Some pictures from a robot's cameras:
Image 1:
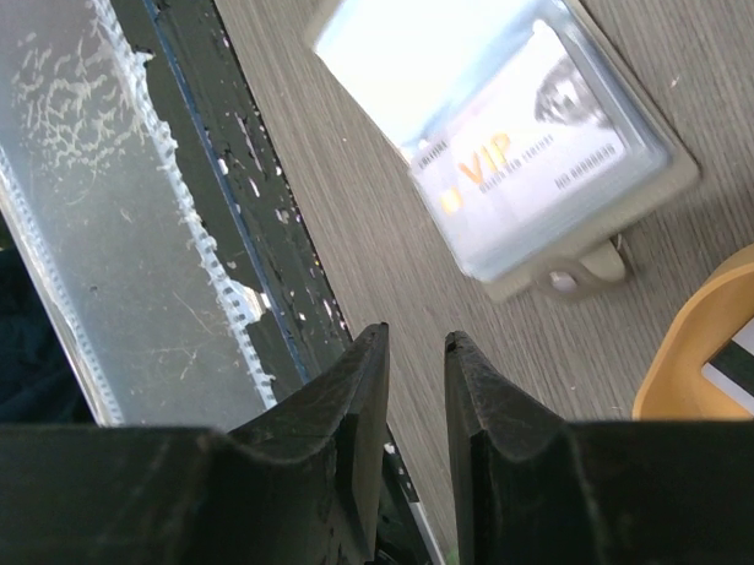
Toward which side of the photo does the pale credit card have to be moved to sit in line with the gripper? left
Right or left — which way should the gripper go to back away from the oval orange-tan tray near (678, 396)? left
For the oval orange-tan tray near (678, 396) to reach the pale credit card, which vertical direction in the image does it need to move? up
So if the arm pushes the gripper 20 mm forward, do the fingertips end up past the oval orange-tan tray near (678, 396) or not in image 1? yes
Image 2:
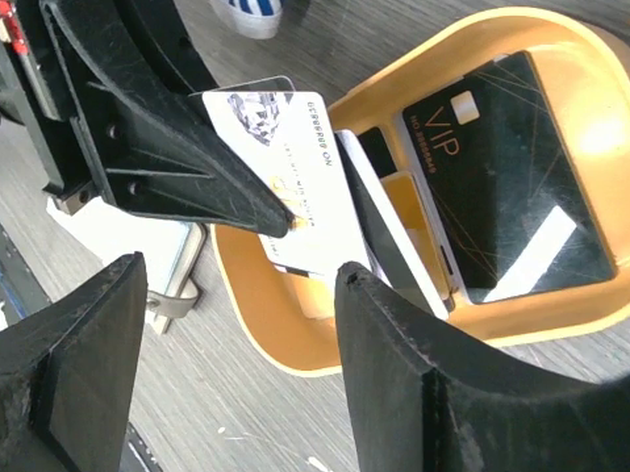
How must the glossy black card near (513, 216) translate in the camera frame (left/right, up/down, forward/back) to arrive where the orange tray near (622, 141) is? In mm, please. right: 23, up: 25 and back: 28
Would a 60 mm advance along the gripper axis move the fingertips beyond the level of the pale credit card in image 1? no
